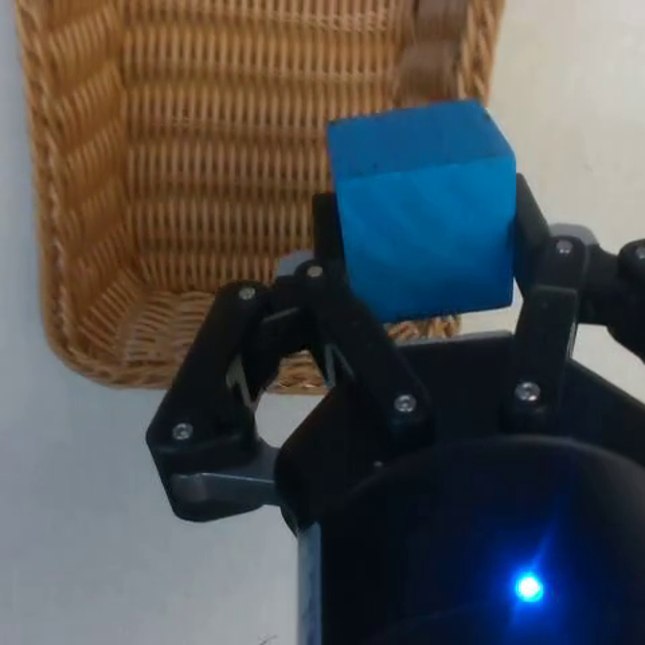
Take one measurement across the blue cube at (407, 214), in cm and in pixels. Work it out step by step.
Physical size: about 4.2 cm
Edge pixels: (342, 224), (515, 198)
Size in the image = sqrt((515 - 342)^2 + (224 - 198)^2) = 175 px
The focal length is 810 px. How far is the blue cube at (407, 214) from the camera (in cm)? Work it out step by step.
Distance = focal length * physical size / size in the image = 810 * 4.2 / 175 = 19.4 cm
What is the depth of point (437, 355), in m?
0.16
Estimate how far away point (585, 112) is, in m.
0.40
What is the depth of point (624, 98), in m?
0.40
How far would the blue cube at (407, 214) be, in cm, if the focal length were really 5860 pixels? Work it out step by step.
Distance = focal length * physical size / size in the image = 5860 * 4.2 / 175 = 140.6 cm
